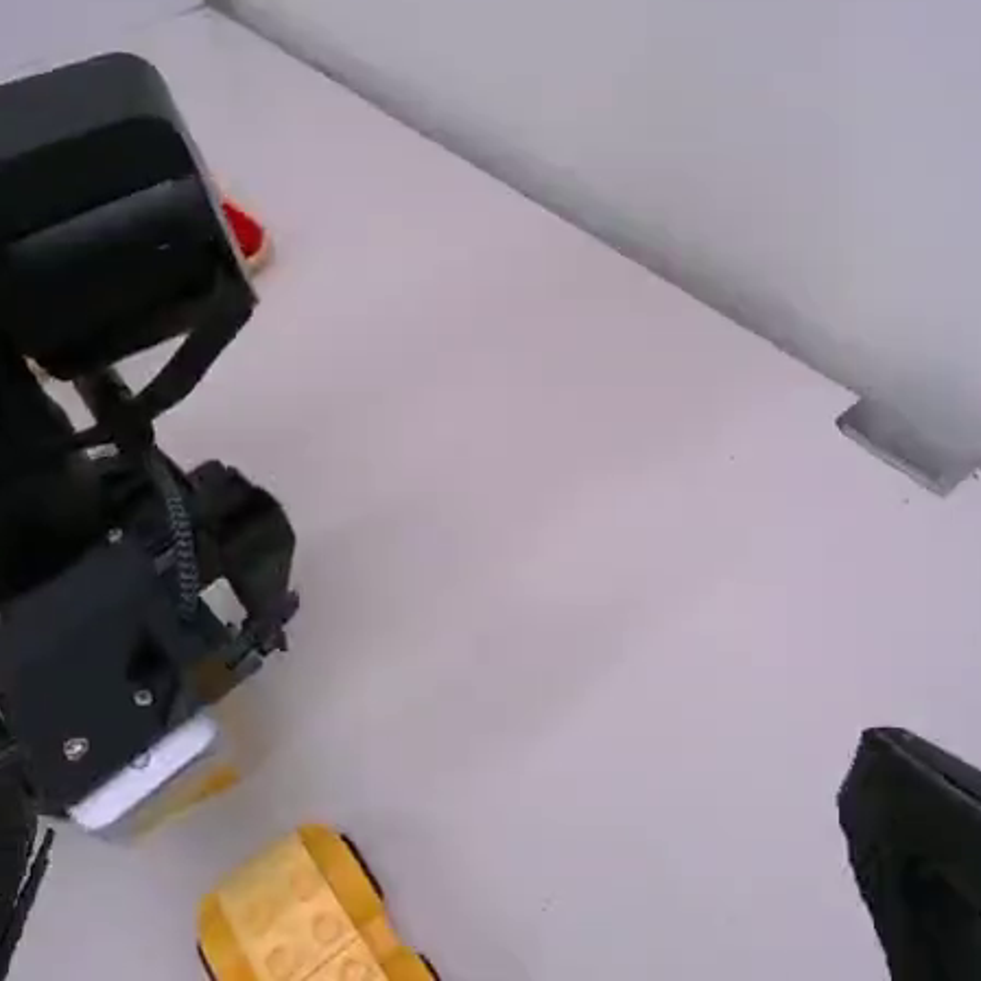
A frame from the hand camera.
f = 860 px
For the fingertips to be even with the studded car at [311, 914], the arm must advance 0.111 m.
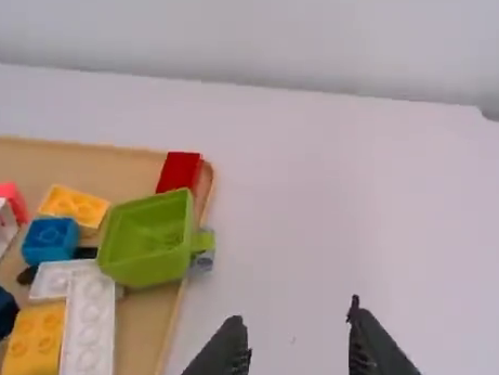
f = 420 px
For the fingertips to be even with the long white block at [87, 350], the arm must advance 0.125 m.
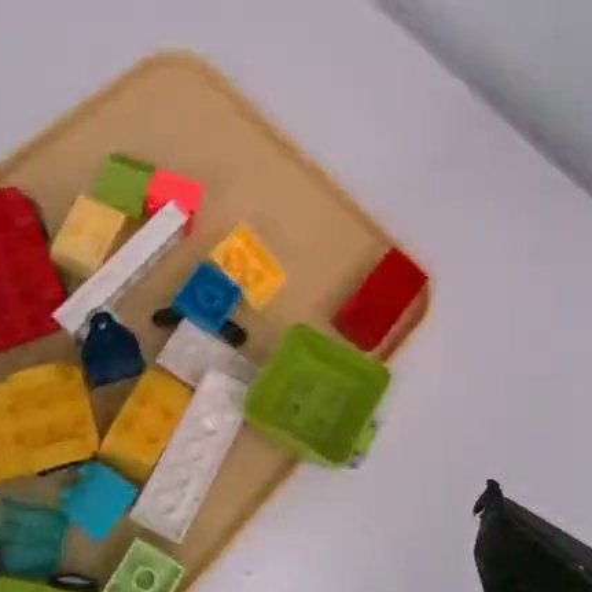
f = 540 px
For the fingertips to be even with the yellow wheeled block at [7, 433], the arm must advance 0.166 m.
